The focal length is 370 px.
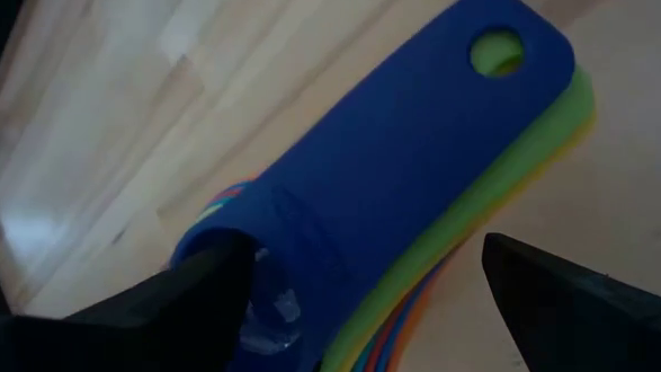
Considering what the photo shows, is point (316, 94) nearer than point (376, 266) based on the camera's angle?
No

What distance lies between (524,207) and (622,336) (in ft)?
0.23

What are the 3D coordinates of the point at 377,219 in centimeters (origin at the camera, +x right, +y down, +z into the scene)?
(1.1, 0.8, 8.6)

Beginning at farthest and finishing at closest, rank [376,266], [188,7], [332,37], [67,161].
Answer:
[67,161] > [188,7] > [332,37] > [376,266]

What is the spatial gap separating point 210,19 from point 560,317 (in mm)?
199

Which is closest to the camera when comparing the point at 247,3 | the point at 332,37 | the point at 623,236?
the point at 623,236

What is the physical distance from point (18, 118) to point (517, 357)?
15.82 inches

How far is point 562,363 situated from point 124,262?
26.6 centimetres

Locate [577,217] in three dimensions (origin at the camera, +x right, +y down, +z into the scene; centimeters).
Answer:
(8.2, 1.0, 11.8)

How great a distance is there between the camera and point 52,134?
29.1 cm

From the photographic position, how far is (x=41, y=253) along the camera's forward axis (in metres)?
0.32

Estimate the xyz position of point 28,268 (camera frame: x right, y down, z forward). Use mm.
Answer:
(-273, 75, 336)

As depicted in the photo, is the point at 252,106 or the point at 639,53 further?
the point at 252,106

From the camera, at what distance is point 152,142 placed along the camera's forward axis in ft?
0.75

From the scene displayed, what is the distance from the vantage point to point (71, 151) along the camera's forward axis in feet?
0.92

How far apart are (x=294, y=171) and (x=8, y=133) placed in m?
0.37

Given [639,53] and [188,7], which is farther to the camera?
[188,7]

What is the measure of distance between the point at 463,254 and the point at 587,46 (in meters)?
0.08

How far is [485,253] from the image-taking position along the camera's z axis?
10.6 centimetres

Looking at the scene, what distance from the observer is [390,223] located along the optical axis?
0.09 metres

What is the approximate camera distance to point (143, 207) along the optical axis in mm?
239

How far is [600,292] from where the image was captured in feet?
0.22

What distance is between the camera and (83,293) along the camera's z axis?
0.950 ft
